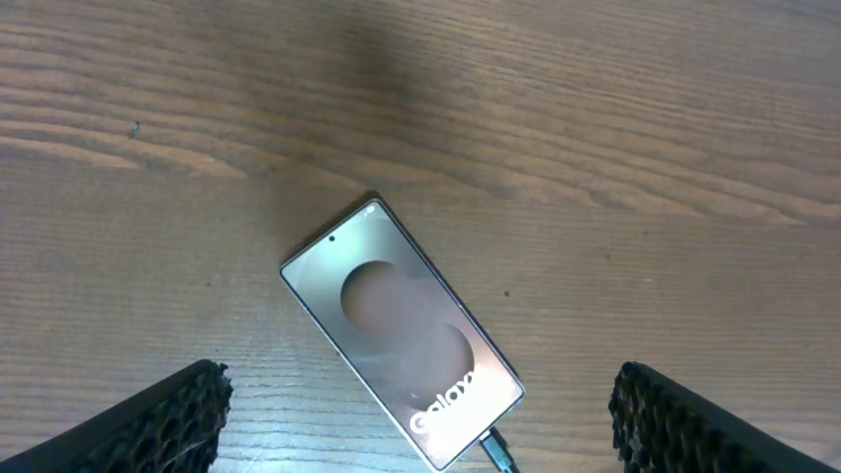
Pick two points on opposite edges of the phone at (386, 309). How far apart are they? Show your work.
Actual size ≈ 16.4 cm
Opposite edges: (326, 231), (482, 433)
Size in the image = √((482 - 326)² + (433 - 231)²) = 255 px
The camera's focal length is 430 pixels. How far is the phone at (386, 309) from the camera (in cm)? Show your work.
Distance from the camera = focal length × actual size / size in the image = 430 × 16.4 / 255 = 27.7 cm
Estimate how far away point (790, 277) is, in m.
0.353
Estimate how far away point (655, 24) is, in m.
0.355
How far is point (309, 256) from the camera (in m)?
0.265
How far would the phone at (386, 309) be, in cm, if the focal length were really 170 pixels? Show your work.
Distance from the camera = focal length × actual size / size in the image = 170 × 16.4 / 255 = 10.9 cm
